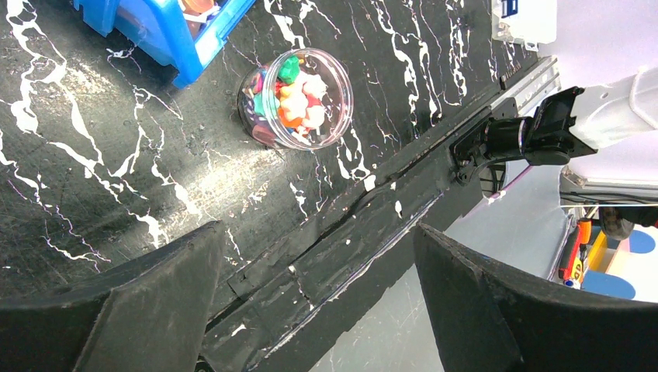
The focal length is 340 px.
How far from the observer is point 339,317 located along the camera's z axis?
38.9 centimetres

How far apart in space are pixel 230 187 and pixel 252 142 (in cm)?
4.6

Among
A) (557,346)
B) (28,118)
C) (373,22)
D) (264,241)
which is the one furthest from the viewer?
(373,22)

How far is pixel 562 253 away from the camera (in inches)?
30.80

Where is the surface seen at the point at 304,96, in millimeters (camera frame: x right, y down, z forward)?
(-16, -79, 286)

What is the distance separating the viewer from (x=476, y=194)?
1.773ft

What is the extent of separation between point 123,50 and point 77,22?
31mm

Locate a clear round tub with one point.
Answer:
(298, 97)

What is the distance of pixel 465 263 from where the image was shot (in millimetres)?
95

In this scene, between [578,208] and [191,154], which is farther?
[578,208]

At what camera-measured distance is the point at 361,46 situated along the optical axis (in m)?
0.379

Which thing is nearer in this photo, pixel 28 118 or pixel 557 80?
pixel 28 118

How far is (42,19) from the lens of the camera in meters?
0.219

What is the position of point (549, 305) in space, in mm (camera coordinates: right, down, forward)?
(41, 21, 60)

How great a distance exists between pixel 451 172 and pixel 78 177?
453 millimetres

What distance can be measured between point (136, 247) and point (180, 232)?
3.4 centimetres

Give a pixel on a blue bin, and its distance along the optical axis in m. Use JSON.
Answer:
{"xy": [174, 39], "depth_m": 0.184}

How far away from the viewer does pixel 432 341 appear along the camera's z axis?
1.650 ft

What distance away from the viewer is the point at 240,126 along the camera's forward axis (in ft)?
0.998
